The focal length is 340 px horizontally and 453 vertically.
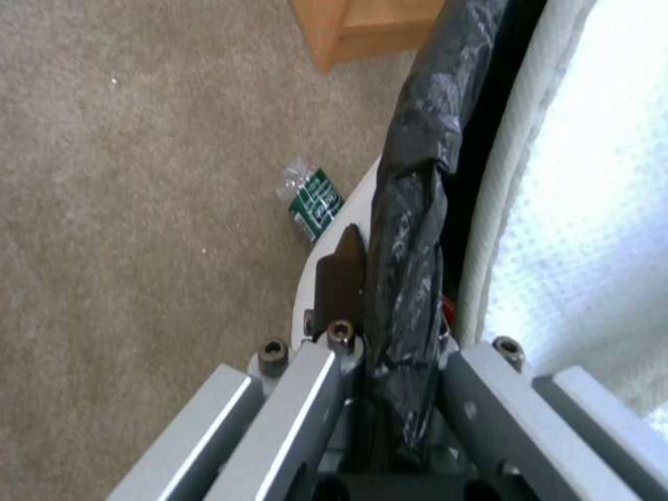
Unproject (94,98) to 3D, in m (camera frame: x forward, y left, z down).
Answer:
(0.378, 0.269, -0.126)

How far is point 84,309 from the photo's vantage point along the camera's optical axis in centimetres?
31.7

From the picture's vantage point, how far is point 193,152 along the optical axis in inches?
15.30

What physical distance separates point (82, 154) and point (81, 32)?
126 millimetres

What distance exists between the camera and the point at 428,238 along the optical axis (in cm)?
8.9

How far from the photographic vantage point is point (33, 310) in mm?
307

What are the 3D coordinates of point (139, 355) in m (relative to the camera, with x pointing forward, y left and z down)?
(0.318, 0.183, 0.076)

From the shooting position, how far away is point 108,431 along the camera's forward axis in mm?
296

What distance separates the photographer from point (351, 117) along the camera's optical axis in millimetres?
449

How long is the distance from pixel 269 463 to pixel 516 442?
0.050 meters

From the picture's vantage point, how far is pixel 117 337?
0.318 meters

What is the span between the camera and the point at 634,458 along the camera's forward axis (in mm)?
63

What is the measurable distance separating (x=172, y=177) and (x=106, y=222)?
2.87 inches

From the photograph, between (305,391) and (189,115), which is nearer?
(305,391)

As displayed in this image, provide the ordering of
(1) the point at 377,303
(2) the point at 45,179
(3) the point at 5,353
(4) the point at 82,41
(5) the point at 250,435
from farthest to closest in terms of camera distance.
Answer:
(4) the point at 82,41, (2) the point at 45,179, (3) the point at 5,353, (1) the point at 377,303, (5) the point at 250,435

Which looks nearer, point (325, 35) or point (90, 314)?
point (90, 314)

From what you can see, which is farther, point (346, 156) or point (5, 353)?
point (346, 156)

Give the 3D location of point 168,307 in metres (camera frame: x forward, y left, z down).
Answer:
(0.336, 0.165, 0.044)

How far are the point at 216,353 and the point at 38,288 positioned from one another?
0.168m

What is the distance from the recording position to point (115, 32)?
1.337 feet

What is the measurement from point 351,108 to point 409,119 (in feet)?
1.231

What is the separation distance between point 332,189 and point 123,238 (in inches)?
8.92

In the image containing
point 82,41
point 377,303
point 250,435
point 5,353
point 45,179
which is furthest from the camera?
point 82,41
